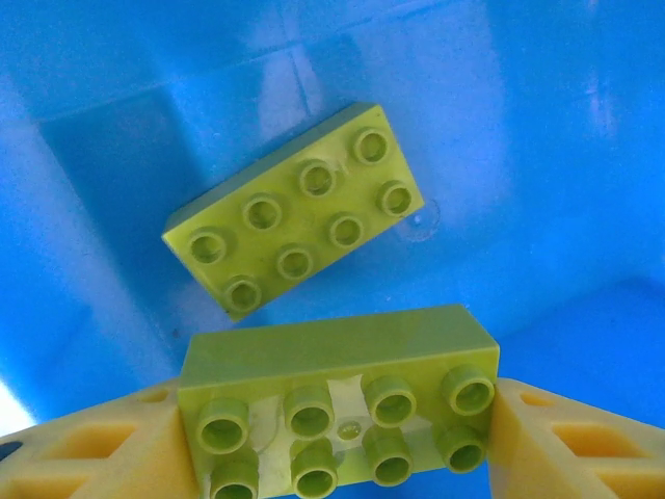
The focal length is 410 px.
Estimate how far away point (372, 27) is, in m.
0.11
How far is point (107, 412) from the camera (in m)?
0.07
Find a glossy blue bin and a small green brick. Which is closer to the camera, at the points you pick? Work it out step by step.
Glossy blue bin: pixel (523, 104), depth ≈ 13.5 cm
Small green brick: pixel (326, 192), depth ≈ 10.4 cm
Depths: 10.4 < 13.5
Answer: small green brick
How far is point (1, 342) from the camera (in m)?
0.12
